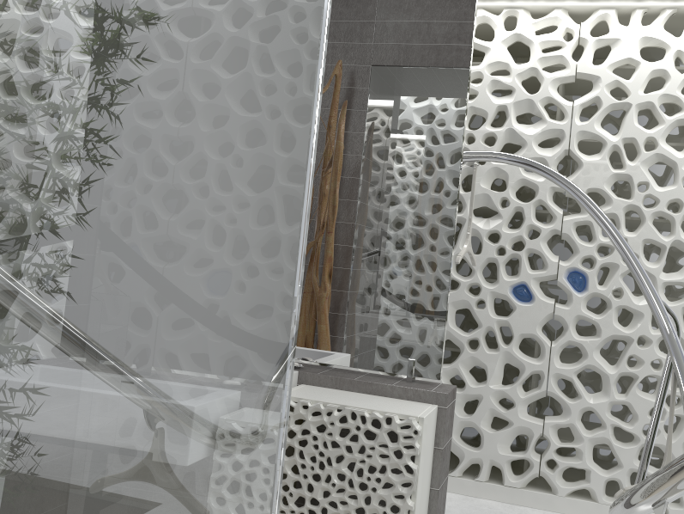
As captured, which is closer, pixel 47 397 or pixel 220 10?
pixel 47 397

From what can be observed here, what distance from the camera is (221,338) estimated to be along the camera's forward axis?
2.79 feet

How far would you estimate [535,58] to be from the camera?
4.78 m

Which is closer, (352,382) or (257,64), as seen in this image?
(257,64)

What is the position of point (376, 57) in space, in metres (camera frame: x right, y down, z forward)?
(0.13, -0.73, 2.75)

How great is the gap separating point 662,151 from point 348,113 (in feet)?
8.54

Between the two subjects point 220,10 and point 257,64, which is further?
point 257,64

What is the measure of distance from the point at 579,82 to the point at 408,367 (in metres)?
3.40

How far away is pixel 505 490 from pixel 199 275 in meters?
4.38

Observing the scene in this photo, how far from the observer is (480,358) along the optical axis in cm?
483

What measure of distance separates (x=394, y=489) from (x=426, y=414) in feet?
0.78

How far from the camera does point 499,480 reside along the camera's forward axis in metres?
4.89

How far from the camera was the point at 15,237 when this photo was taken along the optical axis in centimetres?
52

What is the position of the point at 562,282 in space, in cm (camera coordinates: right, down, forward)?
(136, 16, 469)

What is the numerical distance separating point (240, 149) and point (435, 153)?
6.23 feet

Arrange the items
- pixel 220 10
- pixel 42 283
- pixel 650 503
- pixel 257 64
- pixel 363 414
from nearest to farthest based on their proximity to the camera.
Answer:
pixel 42 283 → pixel 220 10 → pixel 257 64 → pixel 650 503 → pixel 363 414

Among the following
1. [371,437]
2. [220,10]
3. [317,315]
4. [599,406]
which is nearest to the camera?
[220,10]

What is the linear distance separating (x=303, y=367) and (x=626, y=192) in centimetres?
379

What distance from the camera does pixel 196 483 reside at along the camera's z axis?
83 cm

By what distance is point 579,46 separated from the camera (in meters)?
5.50

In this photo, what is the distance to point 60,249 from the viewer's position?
1.87 feet

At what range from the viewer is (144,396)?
0.71 metres

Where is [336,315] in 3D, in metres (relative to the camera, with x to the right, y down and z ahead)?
(-0.02, 0.21, 2.76)
